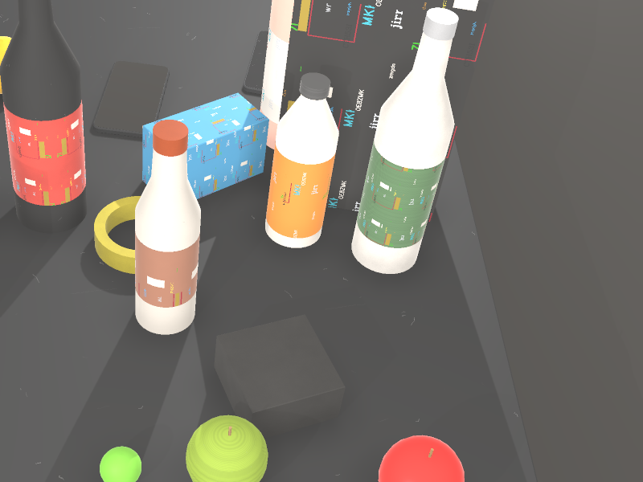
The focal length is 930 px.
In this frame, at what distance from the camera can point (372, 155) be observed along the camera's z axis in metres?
0.96

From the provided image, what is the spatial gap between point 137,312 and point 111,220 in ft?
0.46

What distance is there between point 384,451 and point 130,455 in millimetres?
233

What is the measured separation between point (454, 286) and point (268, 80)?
335 millimetres

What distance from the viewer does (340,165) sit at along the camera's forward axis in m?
1.06

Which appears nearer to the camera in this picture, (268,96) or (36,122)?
(36,122)

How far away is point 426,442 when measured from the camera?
793mm

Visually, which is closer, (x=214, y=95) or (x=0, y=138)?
(x=0, y=138)

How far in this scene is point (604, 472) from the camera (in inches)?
47.90

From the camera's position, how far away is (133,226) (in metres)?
1.03

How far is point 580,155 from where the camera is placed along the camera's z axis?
4.488 feet

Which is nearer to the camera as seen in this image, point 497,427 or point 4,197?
point 497,427

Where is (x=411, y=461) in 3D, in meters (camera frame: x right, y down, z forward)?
(0.076, 0.184, 0.777)

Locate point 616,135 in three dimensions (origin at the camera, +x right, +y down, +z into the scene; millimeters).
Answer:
(397, -142, 1252)

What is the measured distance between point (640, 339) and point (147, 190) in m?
0.65

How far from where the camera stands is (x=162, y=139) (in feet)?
2.56

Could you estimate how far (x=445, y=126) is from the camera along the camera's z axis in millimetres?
914

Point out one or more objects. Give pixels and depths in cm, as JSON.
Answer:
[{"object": "bottle", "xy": [407, 156], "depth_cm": 92.2}]
